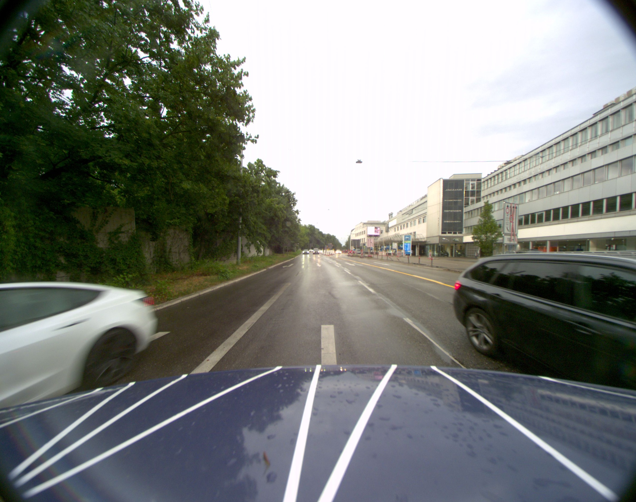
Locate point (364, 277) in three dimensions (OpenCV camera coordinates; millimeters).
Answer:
(2570, 1381, 12774)

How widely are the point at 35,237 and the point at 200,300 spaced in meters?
4.73

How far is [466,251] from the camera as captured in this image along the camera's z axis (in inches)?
2094

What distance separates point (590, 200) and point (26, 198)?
4279 cm

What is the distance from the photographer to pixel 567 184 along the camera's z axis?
1111 inches

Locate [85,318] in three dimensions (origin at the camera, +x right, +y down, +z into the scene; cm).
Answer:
(-290, 80, 276)

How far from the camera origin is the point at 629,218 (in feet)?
69.7

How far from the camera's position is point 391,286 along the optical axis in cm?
976

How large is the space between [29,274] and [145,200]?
5.86m

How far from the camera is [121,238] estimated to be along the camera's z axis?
8.60 meters

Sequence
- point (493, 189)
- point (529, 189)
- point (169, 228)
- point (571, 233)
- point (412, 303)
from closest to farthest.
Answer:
point (412, 303)
point (169, 228)
point (571, 233)
point (529, 189)
point (493, 189)

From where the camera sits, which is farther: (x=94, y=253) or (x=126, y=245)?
(x=126, y=245)

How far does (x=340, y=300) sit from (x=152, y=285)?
26.3 ft

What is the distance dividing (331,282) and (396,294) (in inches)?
155

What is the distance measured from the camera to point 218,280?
1156 cm

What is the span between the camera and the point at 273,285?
36.2 ft

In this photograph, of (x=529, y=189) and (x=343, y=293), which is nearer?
(x=343, y=293)

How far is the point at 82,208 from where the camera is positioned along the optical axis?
6.80 m

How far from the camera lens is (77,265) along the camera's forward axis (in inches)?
297

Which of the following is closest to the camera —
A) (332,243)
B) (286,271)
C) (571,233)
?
(286,271)

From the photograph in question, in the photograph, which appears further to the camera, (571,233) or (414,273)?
(571,233)

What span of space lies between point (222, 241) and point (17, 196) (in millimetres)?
12672

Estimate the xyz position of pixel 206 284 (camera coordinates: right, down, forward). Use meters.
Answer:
(-5.27, 1.44, 10.43)
